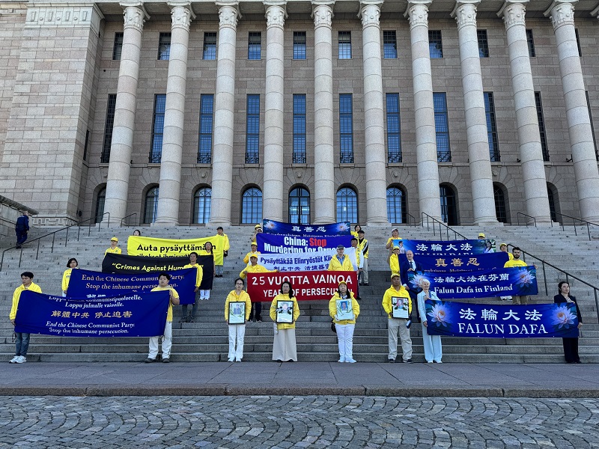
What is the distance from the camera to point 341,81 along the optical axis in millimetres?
34312

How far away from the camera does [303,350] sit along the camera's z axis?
456 inches

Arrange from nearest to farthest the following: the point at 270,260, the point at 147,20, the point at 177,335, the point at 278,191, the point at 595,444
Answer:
the point at 595,444, the point at 177,335, the point at 270,260, the point at 278,191, the point at 147,20

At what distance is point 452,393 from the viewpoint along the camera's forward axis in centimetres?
701

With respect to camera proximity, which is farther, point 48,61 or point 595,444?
point 48,61

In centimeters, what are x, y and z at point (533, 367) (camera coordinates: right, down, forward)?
(524, 321, 988)

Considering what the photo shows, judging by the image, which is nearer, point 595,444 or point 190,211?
point 595,444

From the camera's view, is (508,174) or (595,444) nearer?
(595,444)

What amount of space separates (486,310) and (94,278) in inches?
457

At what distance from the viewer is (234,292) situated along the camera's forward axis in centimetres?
1152

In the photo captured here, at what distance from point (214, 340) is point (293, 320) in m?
2.53

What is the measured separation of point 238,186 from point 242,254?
508 inches

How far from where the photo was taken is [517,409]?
6.17 metres

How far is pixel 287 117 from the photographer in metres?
33.7

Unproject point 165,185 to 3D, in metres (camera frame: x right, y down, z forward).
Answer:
(-8.78, -2.52, 28.81)

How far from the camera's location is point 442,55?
34.8 m

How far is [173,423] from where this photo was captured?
17.8 ft

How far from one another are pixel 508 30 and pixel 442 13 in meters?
5.44

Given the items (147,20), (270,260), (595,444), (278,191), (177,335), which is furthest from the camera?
(147,20)

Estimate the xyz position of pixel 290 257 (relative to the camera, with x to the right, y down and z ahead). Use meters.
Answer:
(-0.34, 1.20, 15.88)

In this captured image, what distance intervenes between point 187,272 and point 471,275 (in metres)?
8.90

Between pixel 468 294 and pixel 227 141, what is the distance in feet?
66.2

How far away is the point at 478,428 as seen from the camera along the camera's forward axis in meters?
5.27
